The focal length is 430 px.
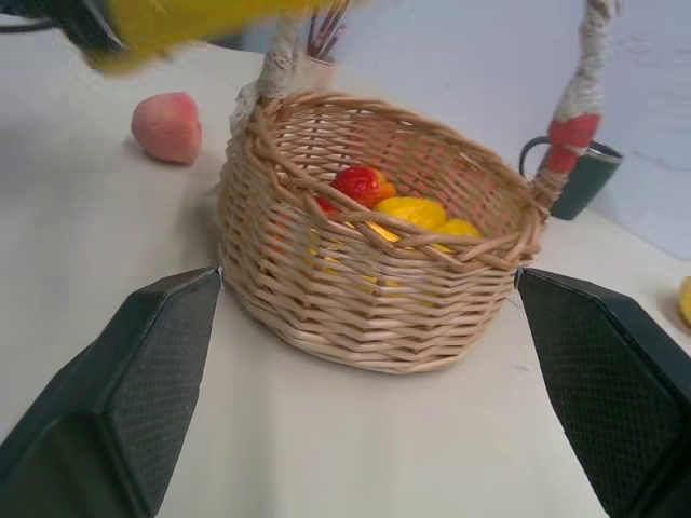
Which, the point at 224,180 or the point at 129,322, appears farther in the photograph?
the point at 224,180

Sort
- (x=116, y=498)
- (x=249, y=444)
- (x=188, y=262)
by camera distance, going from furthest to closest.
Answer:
(x=188, y=262), (x=249, y=444), (x=116, y=498)

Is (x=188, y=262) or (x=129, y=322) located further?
(x=188, y=262)

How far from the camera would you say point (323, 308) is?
8.77 inches

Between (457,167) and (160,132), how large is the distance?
0.831 ft

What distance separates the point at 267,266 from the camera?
0.225 metres

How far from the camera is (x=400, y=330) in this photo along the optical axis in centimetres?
22.3

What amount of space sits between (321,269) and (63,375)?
0.157m

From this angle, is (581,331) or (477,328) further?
(477,328)

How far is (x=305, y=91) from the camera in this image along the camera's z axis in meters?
0.321

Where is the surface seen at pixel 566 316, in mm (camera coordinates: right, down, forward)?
(43, 11, 81)

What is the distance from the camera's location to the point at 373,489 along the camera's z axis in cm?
19.5

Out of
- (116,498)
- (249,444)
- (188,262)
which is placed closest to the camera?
(116,498)

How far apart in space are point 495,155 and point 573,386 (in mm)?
286

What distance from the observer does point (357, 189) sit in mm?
353

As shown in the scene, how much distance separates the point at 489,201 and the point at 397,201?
74mm

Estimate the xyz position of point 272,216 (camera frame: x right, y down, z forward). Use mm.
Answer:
(-33, -21, 214)

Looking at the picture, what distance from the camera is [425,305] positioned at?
0.703 ft

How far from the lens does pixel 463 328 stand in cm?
23.6

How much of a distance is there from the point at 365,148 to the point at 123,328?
0.331 metres

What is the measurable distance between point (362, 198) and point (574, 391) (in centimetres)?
28.8

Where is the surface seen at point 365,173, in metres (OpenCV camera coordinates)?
(0.022, -0.071, 0.359)

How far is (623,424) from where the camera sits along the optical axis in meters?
0.065
